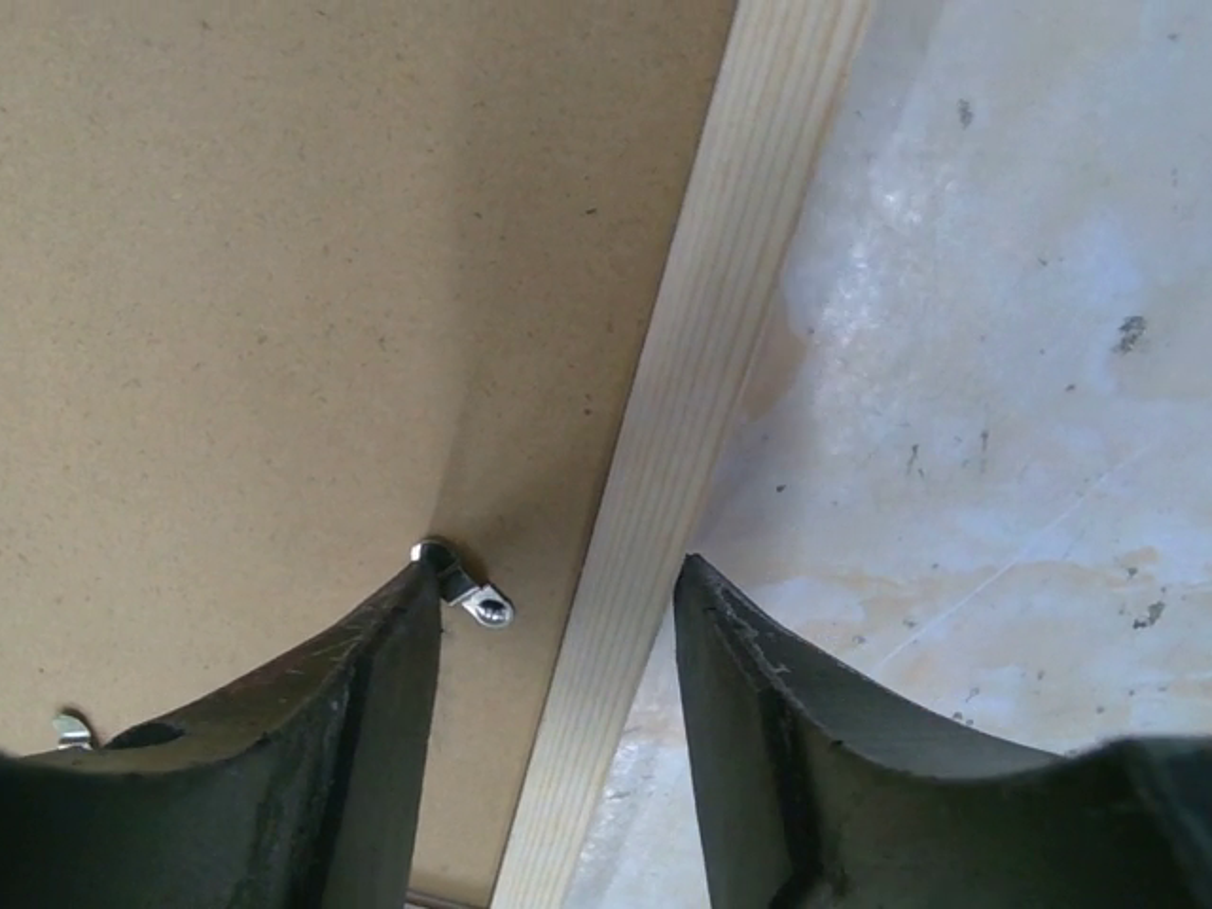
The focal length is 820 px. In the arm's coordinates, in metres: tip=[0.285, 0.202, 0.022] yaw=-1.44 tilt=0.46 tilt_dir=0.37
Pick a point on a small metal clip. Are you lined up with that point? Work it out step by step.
Small metal clip: at (470, 595)
Where the gripper would land: (560, 566)
Offset right in the image ~ -0.017 m
Offset up in the image ~ -0.008 m
Image right, in the arm's axes = (cos(yaw), sin(yaw)) = (cos(-1.44), sin(-1.44)) = (0.130, -0.991)
Image up, in the arm's axes = (-sin(yaw), cos(yaw)) = (0.991, 0.130)
Move = offset right * image right + offset up * image up = -0.017 * (0.130, -0.991) + (-0.008) * (0.991, 0.130) = (-0.010, 0.016) m
New position = tip + move = (0.285, 0.202) + (-0.010, 0.016) = (0.275, 0.218) m
Distance to move = sqrt((-0.010)**2 + 0.016**2) = 0.019 m
Lined up (within 0.02 m)? 0.019 < 0.02, so yes
